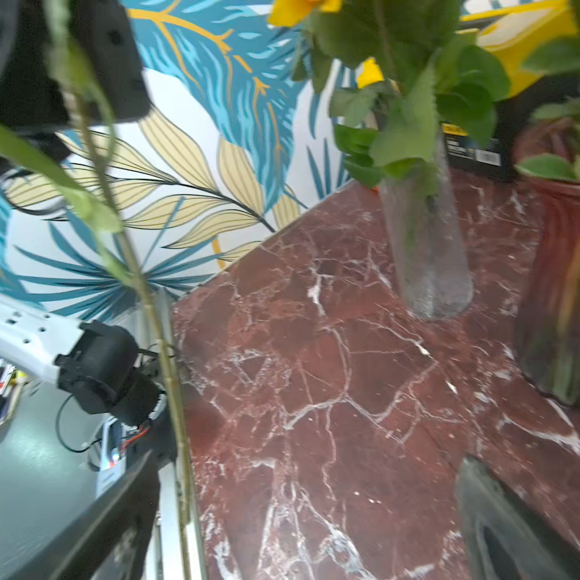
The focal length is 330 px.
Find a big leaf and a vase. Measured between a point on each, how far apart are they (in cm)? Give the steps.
Big leaf: at (407, 136), depth ≈ 19.4 cm
Vase: at (420, 208), depth ≈ 31.9 cm
Difference across the image ≈ 5.4 cm
Depth difference = 31.9 − 19.4 = 12.5 cm
Total distance = √(difference across the image² + depth difference²) = √(5.4² + 12.5²) = 13.6 cm
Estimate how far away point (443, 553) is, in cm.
25.8
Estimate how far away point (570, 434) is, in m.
0.274
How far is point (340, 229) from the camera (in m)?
0.618
